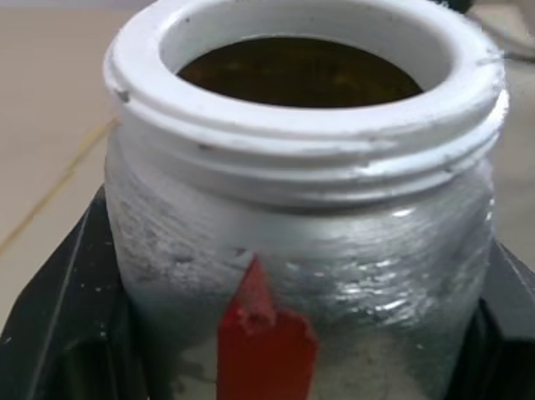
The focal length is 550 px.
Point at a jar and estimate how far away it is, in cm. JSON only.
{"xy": [360, 204], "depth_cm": 5.2}
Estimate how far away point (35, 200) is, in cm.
38.3
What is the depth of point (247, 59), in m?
0.071
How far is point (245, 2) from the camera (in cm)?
6.7
